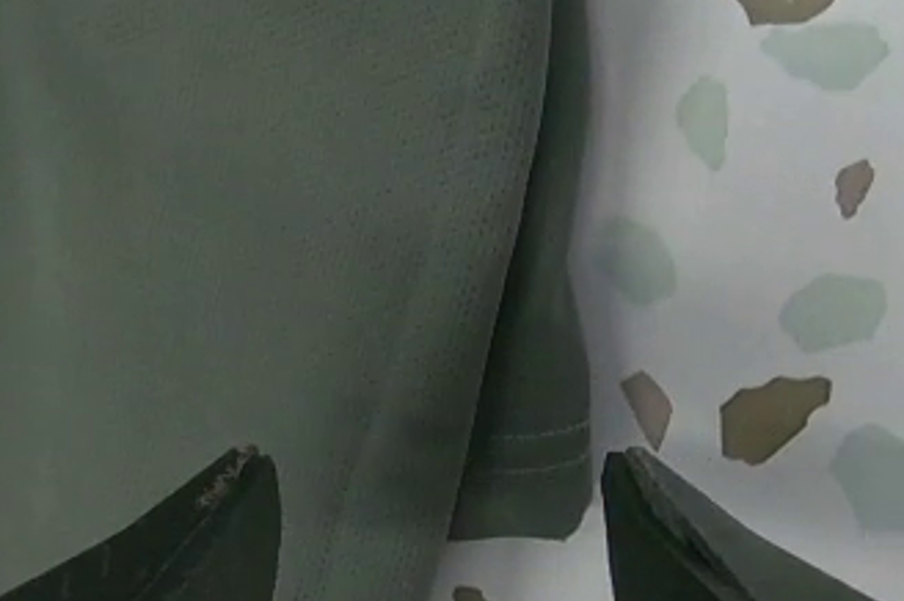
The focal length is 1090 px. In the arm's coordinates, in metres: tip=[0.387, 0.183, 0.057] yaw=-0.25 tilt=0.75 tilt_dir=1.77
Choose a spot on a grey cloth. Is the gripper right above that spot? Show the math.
Grey cloth: at (73, 64)
Going straight down, the gripper lands at: (519, 407)
Offset right in the image ≈ -0.077 m
Offset up in the image ≈ 0.057 m
Image right, in the arm's axes = (cos(yaw), sin(yaw)) = (cos(-0.25), sin(-0.25)) = (0.969, -0.247)
Image up, in the arm's axes = (-sin(yaw), cos(yaw)) = (0.247, 0.969)
Move = offset right × image right + offset up × image up = -0.077 × (0.969, -0.247) + 0.057 × (0.247, 0.969) = (-0.061, 0.074) m
Goal = tip + move = (0.387, 0.183) + (-0.061, 0.074) = (0.326, 0.257) m
Length of the move = √((-0.061)² + 0.074²) = 0.096 m
Lined up (within 0.02 m)? 0.096 ≥ 0.02, so no
